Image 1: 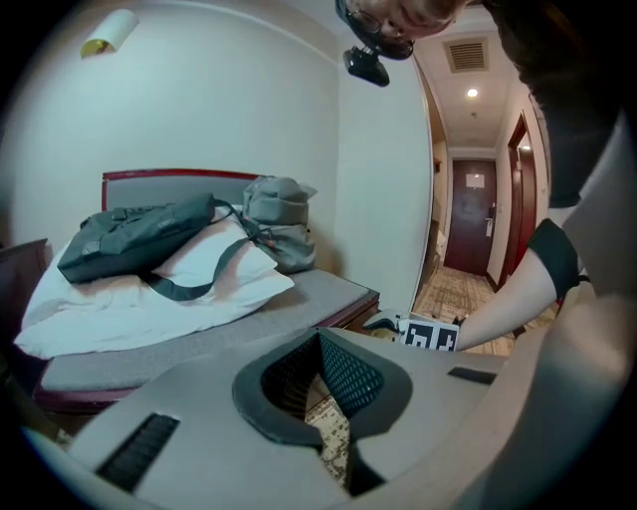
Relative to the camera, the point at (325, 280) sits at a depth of 528 millimeters.
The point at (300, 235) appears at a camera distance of 550 millimeters.
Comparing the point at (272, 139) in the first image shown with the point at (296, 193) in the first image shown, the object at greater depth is the point at (272, 139) in the first image shown.
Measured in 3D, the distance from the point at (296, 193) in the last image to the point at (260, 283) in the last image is 322 millimeters.
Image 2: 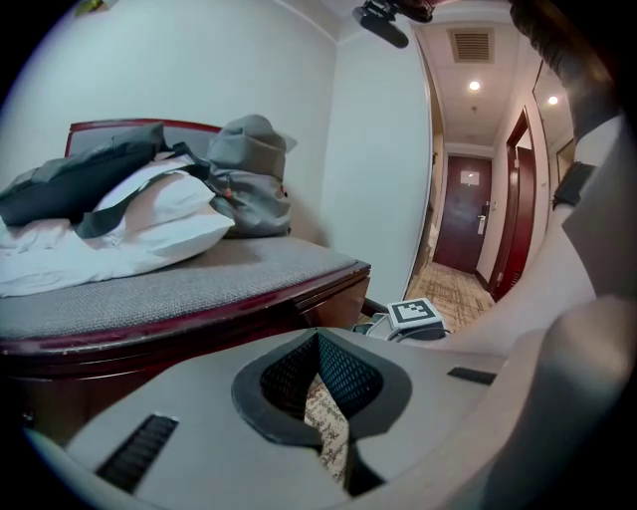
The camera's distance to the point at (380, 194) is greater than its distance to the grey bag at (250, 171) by 382 millimeters.
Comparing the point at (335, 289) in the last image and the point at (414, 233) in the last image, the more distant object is the point at (414, 233) in the last image.
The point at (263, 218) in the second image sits 403 millimeters from the camera.
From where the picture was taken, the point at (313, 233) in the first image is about 1036 millimeters away.
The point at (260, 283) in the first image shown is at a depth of 325 millimeters.
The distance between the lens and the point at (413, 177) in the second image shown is 613 millimeters.
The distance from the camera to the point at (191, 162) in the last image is 296 millimeters.
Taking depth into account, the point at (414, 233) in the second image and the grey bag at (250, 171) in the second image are 740 millimeters apart.
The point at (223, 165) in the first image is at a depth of 572 millimeters.
